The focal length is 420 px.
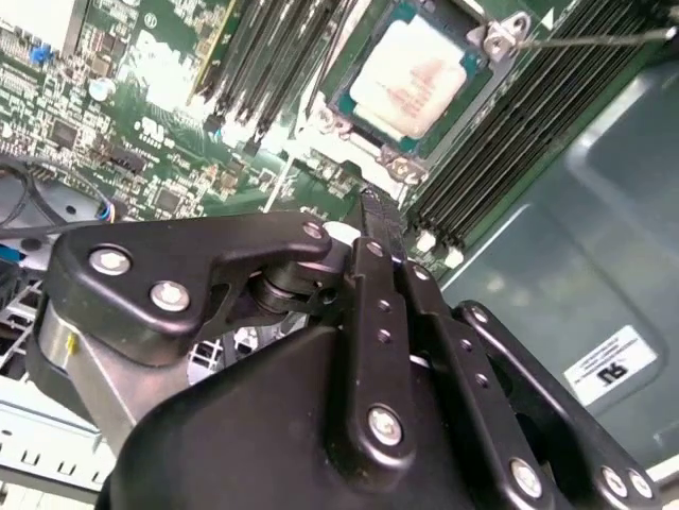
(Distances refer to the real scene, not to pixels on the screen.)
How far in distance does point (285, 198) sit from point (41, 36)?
130 millimetres

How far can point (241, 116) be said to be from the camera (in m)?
0.20

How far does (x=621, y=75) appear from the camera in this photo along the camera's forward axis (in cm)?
19.7

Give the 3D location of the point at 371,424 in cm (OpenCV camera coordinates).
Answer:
(0.5, 2.5, 6.1)

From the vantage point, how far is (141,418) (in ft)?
0.20

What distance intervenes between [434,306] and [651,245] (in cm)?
10.3

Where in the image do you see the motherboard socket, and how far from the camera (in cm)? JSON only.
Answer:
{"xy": [370, 129], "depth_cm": 20.7}

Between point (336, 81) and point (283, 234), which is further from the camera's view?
point (336, 81)

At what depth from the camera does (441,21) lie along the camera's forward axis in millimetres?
184

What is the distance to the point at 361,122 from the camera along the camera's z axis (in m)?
0.20

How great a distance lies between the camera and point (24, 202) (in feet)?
0.74

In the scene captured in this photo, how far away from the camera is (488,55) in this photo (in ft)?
0.62

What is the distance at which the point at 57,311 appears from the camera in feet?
0.22

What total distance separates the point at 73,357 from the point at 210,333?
0.113 feet

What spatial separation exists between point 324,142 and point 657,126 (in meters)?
0.15

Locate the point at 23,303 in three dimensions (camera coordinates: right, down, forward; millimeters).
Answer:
(-175, 28, 233)

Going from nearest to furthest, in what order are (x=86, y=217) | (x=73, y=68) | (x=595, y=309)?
(x=595, y=309) < (x=73, y=68) < (x=86, y=217)

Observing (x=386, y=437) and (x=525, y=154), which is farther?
(x=525, y=154)
